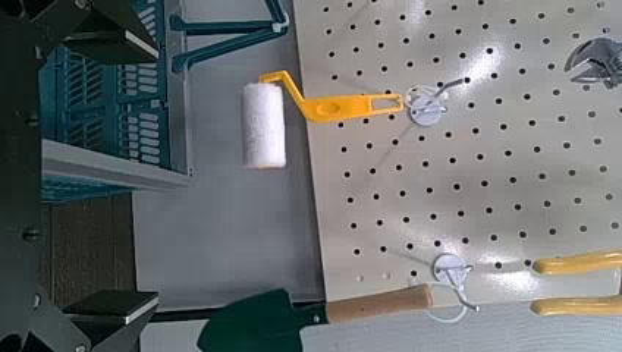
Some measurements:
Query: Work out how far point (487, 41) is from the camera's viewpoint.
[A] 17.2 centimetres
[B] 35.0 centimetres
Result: [B] 35.0 centimetres
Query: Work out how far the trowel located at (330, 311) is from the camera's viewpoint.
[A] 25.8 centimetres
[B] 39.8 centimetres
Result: [A] 25.8 centimetres
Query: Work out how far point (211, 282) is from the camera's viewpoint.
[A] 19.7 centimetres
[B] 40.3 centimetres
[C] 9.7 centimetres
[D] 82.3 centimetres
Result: [B] 40.3 centimetres
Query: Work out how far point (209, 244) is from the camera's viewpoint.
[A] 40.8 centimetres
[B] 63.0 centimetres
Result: [A] 40.8 centimetres
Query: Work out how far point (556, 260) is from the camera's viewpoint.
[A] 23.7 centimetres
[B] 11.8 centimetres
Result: [A] 23.7 centimetres
